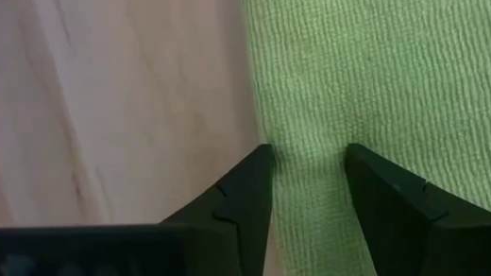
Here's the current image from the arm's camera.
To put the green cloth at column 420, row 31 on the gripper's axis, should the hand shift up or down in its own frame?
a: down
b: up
b
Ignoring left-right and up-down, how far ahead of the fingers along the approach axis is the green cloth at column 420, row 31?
0.5 in
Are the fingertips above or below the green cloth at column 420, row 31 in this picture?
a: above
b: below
b
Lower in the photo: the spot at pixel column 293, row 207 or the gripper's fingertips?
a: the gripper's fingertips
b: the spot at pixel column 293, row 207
b
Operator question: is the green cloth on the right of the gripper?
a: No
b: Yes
b
